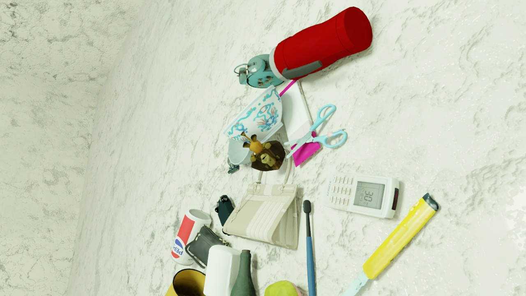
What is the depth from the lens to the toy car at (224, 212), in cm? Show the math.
Edges: (225, 195), (222, 226)
Physical span parallel to the image plane ≈ 7.4 cm
Span in pixels = √((225 − 222)² + (226 − 195)²) = 31 px
Focal length ≈ 380 px
Depth = focal length × physical span ÷ span in pixels = 380 × 7.4 ÷ 31 = 90.7 cm
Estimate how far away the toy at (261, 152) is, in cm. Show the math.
Edges: (243, 147), (283, 147)
Physical span parallel to the image plane ≈ 7.8 cm
Span in pixels = 283 − 243 = 40 px
Depth = focal length × physical span ÷ span in pixels = 380 × 7.8 ÷ 40 = 74.1 cm
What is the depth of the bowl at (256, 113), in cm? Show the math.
Edges: (229, 138), (278, 94)
Physical span parallel to the image plane ≈ 13.7 cm
Span in pixels = √((278 − 229)² + (138 − 94)²) = 66 px
Depth = focal length × physical span ÷ span in pixels = 380 × 13.7 ÷ 66 = 78.9 cm
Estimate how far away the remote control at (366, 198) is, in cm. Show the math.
Edges: (326, 191), (398, 198)
Physical span parallel to the image plane ≈ 11.2 cm
Span in pixels = √((398 − 326)² + (198 − 191)²) = 72 px
Depth = focal length × physical span ÷ span in pixels = 380 × 11.2 ÷ 72 = 59.1 cm
